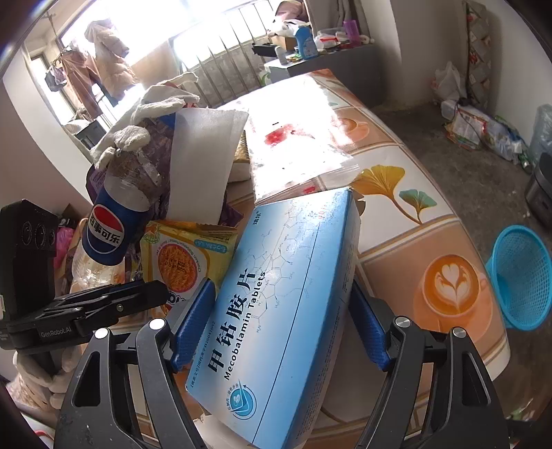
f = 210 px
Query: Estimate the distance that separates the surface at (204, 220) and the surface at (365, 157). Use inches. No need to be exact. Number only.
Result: 6
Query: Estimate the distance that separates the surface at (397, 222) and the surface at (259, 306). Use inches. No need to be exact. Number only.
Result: 4
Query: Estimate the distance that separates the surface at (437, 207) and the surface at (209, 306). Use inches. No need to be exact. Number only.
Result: 6
